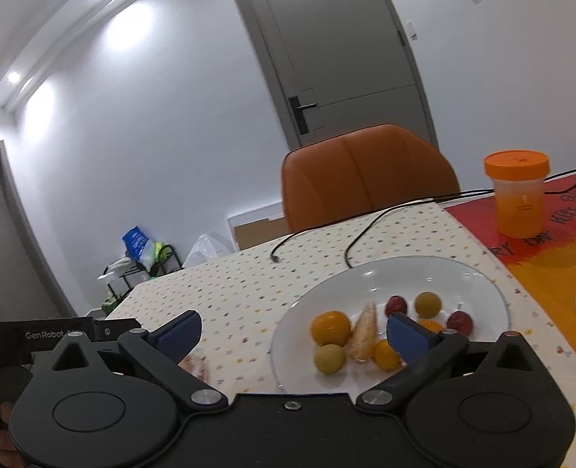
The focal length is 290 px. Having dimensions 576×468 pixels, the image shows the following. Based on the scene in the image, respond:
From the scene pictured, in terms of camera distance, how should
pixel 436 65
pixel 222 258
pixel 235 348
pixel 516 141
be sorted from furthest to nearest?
pixel 436 65, pixel 516 141, pixel 222 258, pixel 235 348

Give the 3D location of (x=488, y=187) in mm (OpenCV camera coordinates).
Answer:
(902, -221, 1086)

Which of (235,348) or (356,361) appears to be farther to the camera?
(235,348)

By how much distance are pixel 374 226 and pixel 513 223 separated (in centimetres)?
24.3

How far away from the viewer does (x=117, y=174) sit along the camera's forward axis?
181.4cm

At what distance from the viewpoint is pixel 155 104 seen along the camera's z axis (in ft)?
5.320

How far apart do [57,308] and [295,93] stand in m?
2.730

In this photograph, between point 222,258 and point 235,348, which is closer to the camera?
point 235,348

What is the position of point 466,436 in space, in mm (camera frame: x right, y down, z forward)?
(34, 38, 37)

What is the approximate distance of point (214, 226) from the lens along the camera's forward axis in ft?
6.181

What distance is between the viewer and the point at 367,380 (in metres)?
0.211

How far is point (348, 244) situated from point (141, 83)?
6.029 ft

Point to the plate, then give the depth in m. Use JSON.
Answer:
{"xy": [475, 283], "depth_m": 0.226}

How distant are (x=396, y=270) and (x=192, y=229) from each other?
1.780m

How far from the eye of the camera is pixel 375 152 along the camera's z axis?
71.5 centimetres

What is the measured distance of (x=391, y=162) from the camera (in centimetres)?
70.7

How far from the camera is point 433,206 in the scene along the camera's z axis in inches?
19.56

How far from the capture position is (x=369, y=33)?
1350 millimetres
